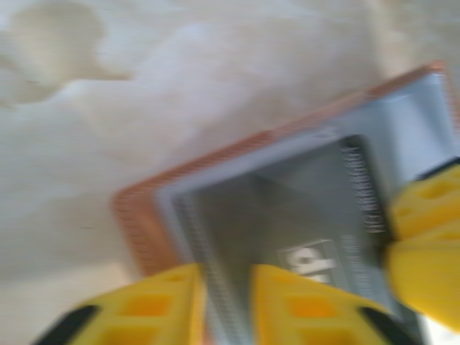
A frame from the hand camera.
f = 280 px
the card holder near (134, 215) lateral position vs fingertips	Left by 3.0 cm
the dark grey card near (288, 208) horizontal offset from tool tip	Right by 1.9 cm
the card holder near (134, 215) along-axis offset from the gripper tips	0.7 cm
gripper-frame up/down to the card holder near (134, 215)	Up by 2.0 cm
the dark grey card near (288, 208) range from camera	8.9 cm
